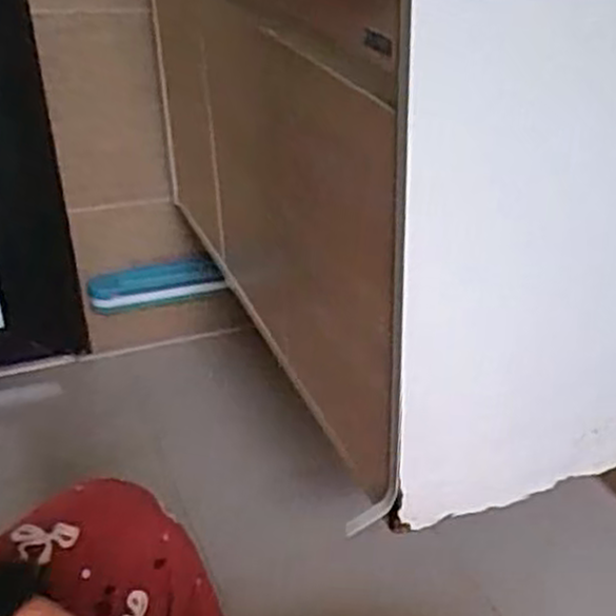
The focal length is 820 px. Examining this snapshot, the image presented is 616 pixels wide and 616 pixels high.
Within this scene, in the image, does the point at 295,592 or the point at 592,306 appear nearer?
the point at 592,306

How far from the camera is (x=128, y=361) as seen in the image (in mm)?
1415

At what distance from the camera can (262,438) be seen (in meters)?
1.281

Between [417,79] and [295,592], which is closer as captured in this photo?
[417,79]

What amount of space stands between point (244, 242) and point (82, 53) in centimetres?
45.5

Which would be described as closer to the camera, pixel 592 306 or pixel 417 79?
pixel 417 79

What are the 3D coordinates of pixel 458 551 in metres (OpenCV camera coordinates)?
(0.198, 0.321, 1.043)

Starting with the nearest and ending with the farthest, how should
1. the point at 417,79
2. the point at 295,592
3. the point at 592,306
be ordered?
the point at 417,79 → the point at 592,306 → the point at 295,592

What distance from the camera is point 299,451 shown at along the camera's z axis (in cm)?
123.3

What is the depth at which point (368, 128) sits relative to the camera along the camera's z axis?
68.2cm

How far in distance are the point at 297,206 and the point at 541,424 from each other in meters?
0.342

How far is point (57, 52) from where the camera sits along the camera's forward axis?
1.299 m

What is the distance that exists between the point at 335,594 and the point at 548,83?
737 millimetres

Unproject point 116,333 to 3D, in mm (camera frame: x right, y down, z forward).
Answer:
(-311, 45, 1444)

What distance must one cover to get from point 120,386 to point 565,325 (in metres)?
0.861

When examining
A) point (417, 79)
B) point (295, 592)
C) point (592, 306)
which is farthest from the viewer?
point (295, 592)

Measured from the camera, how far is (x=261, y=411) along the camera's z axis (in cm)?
130.0

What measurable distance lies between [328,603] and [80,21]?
0.900m

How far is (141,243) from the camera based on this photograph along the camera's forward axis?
1.449 m

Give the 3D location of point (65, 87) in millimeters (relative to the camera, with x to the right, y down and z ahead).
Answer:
(-352, -327, 1324)

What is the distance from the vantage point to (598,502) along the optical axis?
1008 mm

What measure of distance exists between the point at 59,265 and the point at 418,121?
92.9 cm

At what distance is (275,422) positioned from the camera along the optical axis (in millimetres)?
1282
